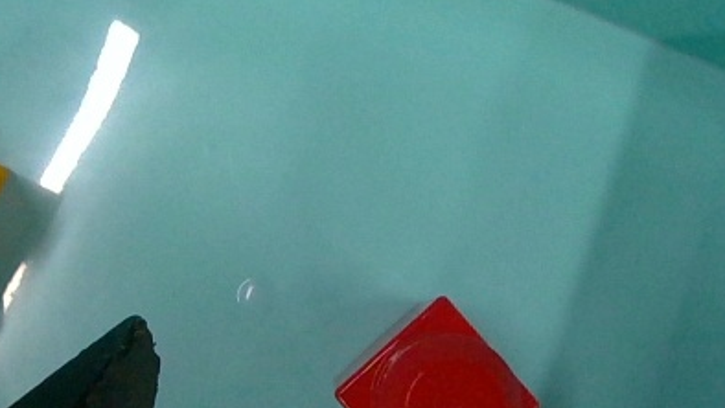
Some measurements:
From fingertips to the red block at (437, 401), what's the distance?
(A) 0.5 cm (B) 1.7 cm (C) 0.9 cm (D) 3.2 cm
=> D
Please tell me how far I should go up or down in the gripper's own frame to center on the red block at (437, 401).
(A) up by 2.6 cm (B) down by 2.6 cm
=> B
